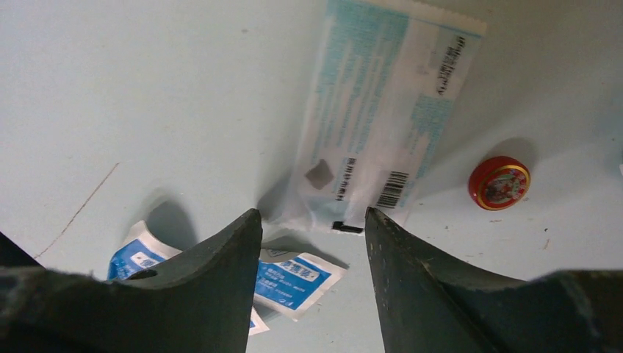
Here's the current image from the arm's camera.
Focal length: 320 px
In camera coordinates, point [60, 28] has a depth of 11.0 cm.
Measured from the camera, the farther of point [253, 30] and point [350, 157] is point [350, 157].
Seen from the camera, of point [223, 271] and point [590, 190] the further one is point [590, 190].
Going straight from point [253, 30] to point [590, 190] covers 17.3 cm.
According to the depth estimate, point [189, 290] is 6.5 cm from the camera.
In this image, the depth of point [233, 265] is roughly 9.8 cm.
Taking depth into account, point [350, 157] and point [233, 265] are 6.8 cm apart.
